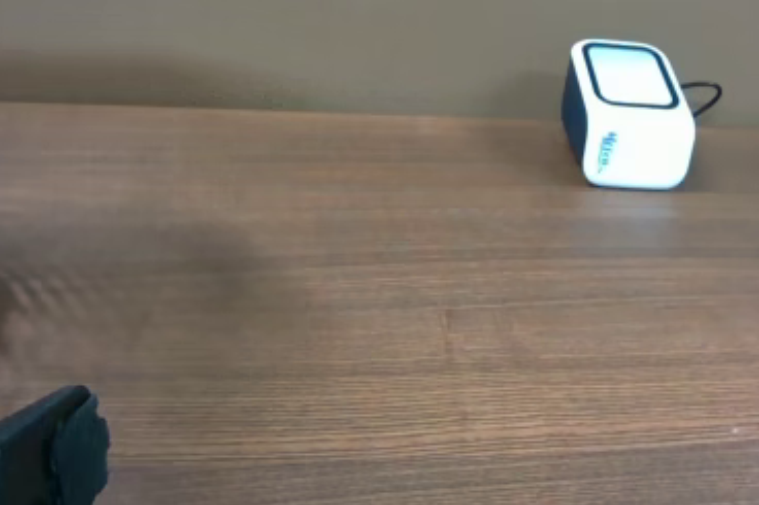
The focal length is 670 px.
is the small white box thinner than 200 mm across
yes
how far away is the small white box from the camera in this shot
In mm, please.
About 521 mm.
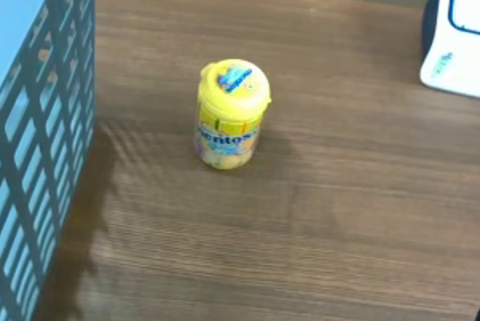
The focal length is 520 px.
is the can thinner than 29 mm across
no
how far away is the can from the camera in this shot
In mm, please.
About 401 mm.
